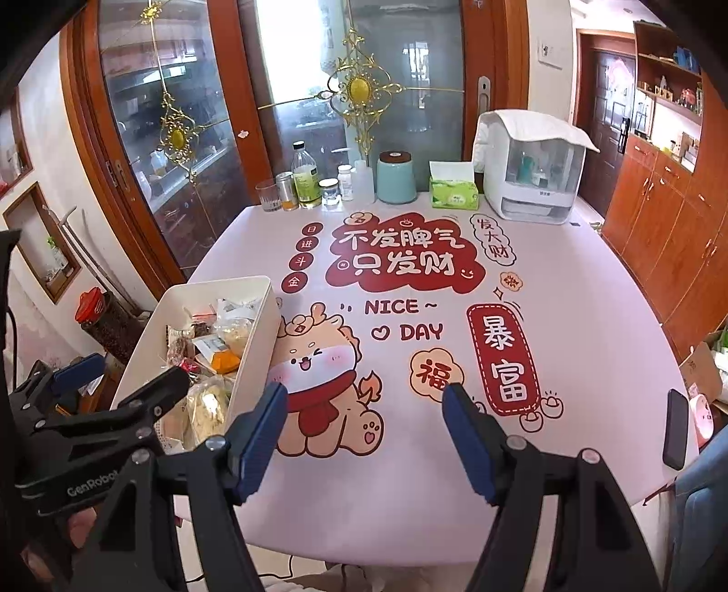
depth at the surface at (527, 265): 52.6 cm
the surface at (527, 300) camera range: 46.2 cm
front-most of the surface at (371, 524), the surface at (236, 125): the surface at (371, 524)
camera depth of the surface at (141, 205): 83.4 cm
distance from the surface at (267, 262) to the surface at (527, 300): 55.7 cm
